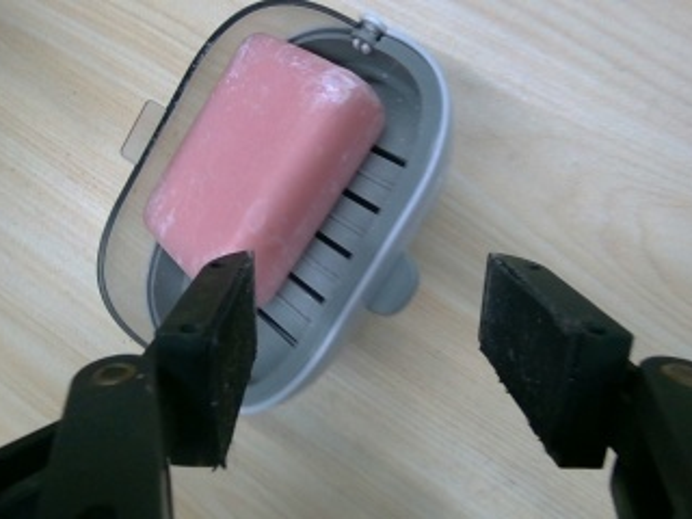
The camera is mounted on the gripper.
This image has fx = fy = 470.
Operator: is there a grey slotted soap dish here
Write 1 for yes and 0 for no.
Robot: 1
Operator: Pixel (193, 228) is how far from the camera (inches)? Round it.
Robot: 6
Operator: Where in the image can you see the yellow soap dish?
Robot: not in the image
